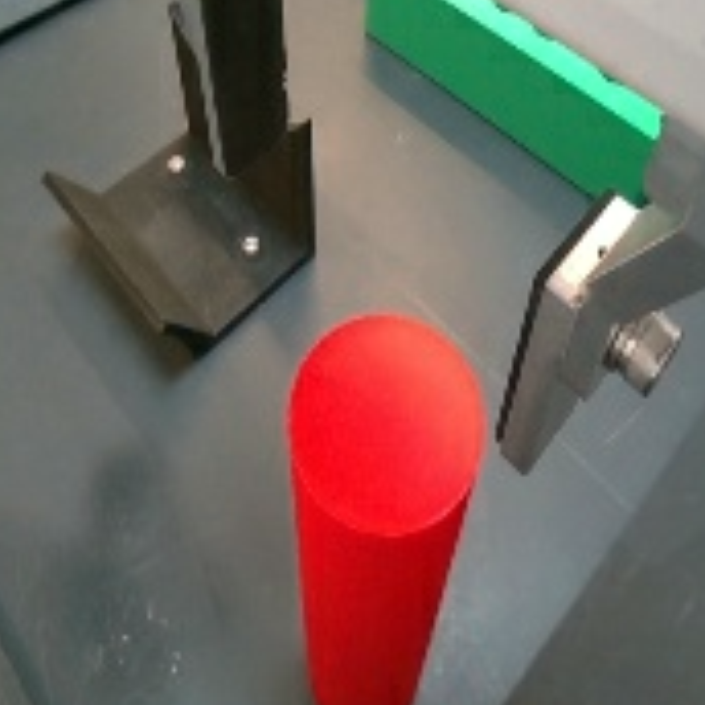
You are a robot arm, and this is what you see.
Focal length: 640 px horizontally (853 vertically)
depth reading for the point at (514,149) (inches):
17.4
the point at (125,161)–the point at (198,518) distance (inches):
8.3
closer one (the point at (235,461), the point at (125,161)):
point at (235,461)
the point at (129,411)/the point at (84,633) farther from lens:
point at (129,411)
estimated 3D distance, the point at (436,63) to the point at (129,411) (inches):
11.2
greater camera distance (the point at (198,518), the point at (436,63)):
point at (436,63)
